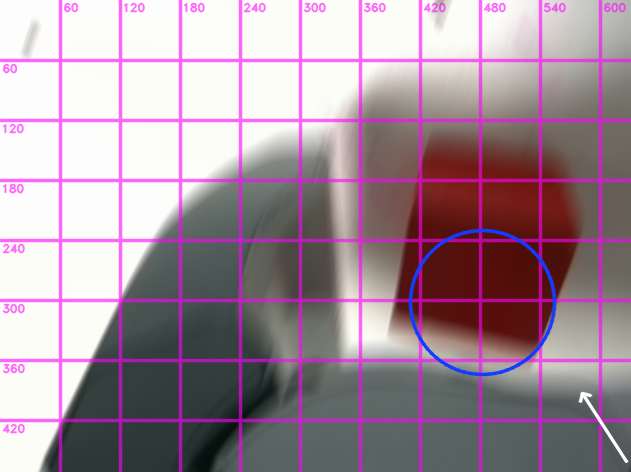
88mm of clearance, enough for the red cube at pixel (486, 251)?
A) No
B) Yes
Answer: B
